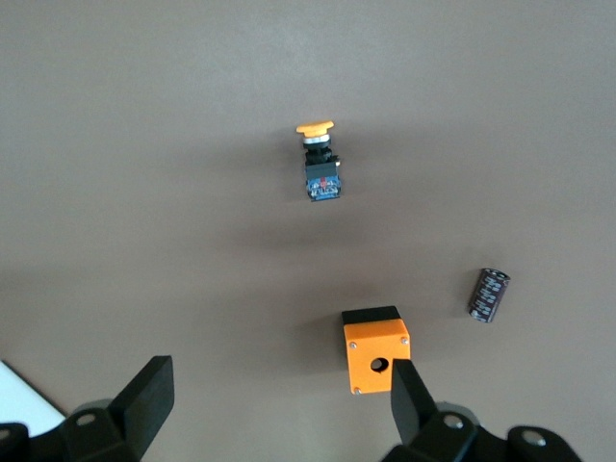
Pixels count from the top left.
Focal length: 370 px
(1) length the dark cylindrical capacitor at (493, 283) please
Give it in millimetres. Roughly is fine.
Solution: 65 millimetres.
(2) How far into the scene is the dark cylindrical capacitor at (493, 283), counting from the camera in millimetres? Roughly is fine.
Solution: 446 millimetres.
